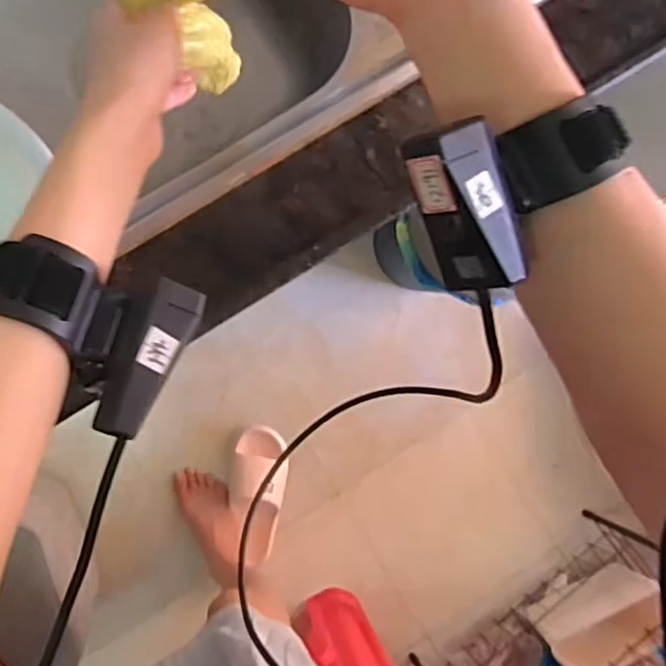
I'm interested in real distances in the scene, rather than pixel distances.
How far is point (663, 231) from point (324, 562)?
1149 mm

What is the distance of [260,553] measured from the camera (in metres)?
1.239

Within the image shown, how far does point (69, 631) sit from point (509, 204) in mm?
883

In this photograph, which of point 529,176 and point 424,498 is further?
point 424,498

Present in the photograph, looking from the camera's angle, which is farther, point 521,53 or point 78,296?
point 521,53

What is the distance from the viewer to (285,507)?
1.297 m

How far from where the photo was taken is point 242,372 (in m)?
1.279

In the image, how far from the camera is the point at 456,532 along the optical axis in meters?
1.357

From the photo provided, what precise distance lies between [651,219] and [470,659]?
1.194 meters

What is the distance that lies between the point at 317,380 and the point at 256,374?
12.5 centimetres

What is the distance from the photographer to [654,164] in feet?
3.180

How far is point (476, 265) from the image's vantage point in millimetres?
289

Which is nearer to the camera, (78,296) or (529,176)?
(78,296)

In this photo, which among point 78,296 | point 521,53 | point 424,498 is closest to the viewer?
point 78,296

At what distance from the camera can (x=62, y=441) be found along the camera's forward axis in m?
1.100

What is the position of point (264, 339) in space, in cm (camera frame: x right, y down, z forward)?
(-14.6, 0.5, 128.4)

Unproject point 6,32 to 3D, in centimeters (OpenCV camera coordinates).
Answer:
(-33.3, -30.8, 57.4)

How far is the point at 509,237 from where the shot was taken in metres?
0.288

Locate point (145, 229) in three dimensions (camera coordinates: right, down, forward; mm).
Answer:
(-141, -77, 460)

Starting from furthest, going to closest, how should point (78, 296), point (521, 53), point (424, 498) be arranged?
point (424, 498) > point (521, 53) > point (78, 296)

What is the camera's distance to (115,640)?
1152 millimetres

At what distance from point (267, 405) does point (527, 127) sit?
107.1 centimetres

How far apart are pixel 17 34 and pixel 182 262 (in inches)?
13.87
